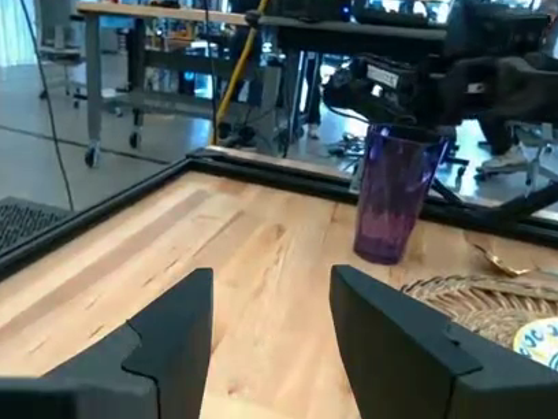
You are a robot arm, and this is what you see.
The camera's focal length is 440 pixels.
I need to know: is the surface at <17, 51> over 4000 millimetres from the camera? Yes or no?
Yes.
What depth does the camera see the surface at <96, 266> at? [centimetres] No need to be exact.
About 46 centimetres.
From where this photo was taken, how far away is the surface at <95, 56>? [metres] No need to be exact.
About 2.85 metres.
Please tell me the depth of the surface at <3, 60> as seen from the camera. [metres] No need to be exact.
About 5.05 metres.
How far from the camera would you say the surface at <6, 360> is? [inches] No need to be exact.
About 13 inches.
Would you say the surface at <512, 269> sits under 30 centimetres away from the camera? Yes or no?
No.
